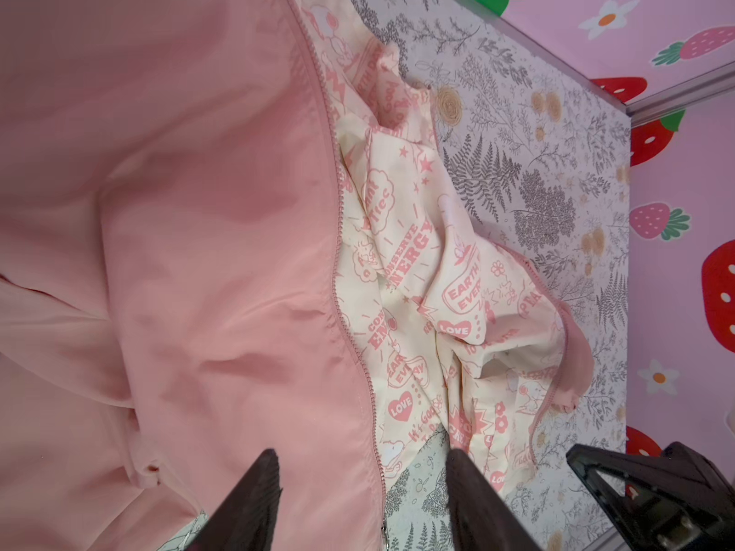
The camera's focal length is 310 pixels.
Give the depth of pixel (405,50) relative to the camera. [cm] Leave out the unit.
32.2

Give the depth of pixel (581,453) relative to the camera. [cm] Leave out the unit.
22.6

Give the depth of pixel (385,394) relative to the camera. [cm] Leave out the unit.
29.9

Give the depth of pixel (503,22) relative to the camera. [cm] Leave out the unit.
42.1

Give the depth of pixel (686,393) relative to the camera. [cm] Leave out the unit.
54.7

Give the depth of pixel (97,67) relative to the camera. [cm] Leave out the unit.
15.5

